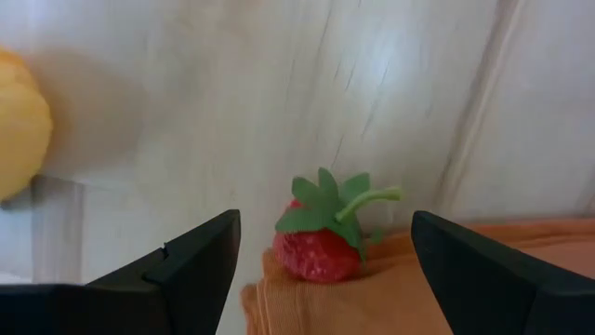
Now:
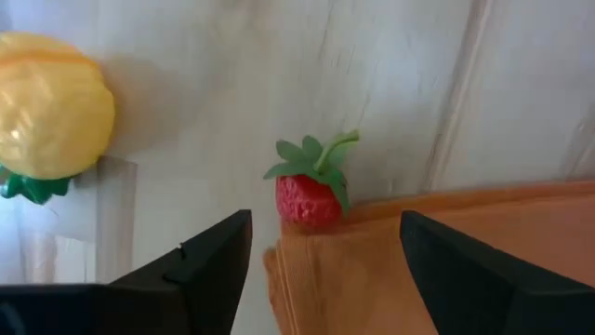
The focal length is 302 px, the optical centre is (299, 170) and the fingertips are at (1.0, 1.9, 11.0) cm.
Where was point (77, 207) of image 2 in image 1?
[8, 233]
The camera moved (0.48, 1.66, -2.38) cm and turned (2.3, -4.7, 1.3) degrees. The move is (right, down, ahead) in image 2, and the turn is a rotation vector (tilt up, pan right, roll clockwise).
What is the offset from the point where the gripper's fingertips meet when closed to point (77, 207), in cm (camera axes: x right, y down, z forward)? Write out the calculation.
In image 1: (8, 233)
Lens distortion: small
Without the rotation = (8, 233) rotated by (-2.3, 4.7, -1.3) degrees = (52, 247)
Disparity in y = 247 − 207 = 40 px
Pixels from centre = 247 − 170 = 77 px
Depth = (focal length × move down − pixels from centre × move ahead) / disparity = (302 × 1.66 − 77 × (-2.38)) / 40 = (501.32 − (-183.26)) / 40 = 684.58 / 40 = 17.1 cm
Right of the camera ≈ -12.8 cm
Down from the camera ≈ 2.1 cm
Offset = (right, down, depth) − fingertips = (-12.8, 2.1, 17.1) − (1.0, 1.9, 11.0) = (-13.8, 0.2, 6.1) cm
Would closing now pinch that exact spot? no
